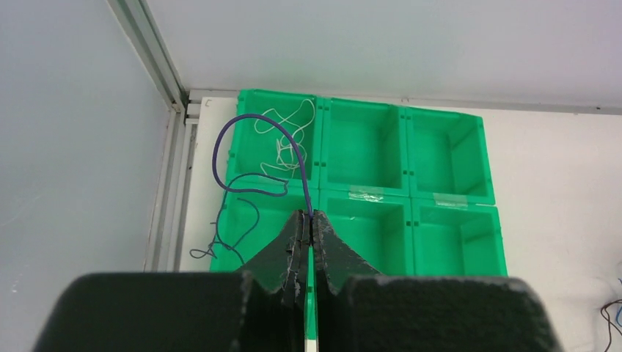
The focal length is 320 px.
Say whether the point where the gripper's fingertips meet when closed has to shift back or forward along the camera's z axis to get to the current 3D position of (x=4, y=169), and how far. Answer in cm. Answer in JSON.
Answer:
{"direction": "forward", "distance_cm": 9.1}

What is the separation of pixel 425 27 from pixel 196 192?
1.348 ft

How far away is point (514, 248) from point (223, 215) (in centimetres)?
43.5

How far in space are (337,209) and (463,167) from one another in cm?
21.4

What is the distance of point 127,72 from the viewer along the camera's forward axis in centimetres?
41.7

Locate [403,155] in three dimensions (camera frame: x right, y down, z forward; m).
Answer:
(0.122, -0.032, 0.440)

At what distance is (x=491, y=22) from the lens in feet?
1.435

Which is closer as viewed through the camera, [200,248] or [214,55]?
[200,248]

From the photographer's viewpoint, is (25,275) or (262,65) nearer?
(25,275)

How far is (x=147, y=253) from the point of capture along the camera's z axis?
469mm

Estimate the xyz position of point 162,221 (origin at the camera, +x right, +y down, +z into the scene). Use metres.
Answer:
(-0.234, 0.065, 0.485)

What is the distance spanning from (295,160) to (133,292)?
46.9 cm

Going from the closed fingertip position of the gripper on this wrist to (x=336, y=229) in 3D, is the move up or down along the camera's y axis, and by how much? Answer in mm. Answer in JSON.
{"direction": "down", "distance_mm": 55}

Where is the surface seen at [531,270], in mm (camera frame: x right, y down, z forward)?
(326, 138, 475)

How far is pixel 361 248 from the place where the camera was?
46.5 cm

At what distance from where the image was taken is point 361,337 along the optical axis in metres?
0.030

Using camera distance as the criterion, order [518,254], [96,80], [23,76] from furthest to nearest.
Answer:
1. [518,254]
2. [96,80]
3. [23,76]

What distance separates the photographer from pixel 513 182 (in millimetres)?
530

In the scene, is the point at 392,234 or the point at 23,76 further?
the point at 392,234

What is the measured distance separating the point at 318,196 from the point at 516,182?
14.07 inches

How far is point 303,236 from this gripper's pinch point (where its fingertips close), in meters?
0.042

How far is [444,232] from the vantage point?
48.5 centimetres

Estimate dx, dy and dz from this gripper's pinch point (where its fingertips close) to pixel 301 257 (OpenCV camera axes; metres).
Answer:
(-0.002, 0.004, -0.058)

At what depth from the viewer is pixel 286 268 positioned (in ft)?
0.265

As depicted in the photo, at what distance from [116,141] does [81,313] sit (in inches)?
17.00

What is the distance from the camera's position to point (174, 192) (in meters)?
0.498

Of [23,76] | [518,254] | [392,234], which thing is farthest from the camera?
[518,254]
